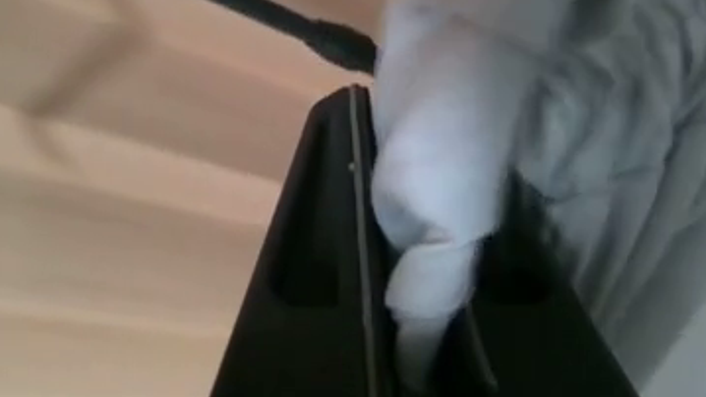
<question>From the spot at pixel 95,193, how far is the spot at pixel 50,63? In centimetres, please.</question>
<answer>Around 18.8cm, point to point.</answer>
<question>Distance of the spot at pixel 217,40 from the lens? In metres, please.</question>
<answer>Somewhere near 0.716m.</answer>
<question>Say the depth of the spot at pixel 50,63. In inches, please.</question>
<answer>Its depth is about 24.7in.</answer>
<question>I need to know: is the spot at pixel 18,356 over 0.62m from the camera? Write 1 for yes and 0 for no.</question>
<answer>1</answer>
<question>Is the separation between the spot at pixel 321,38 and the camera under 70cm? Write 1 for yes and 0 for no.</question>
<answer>1</answer>
